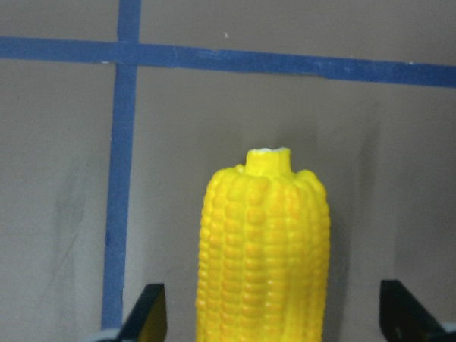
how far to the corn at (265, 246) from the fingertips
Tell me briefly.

The corn at (265, 246) lies roughly 4.8 centimeters from the fingertips.

